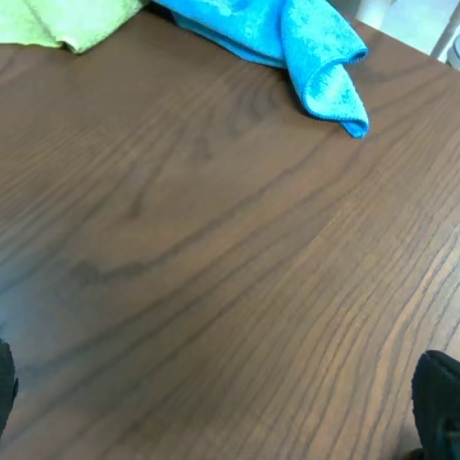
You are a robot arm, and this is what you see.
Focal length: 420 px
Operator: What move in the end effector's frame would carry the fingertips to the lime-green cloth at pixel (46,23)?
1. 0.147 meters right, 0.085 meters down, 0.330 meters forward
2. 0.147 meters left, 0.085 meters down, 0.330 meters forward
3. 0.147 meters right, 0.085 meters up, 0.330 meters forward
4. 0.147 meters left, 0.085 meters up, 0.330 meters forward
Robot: 4.
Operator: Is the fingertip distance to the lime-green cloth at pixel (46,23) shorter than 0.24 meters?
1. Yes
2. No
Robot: 2.
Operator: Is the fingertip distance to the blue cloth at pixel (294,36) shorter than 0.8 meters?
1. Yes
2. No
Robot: 1.
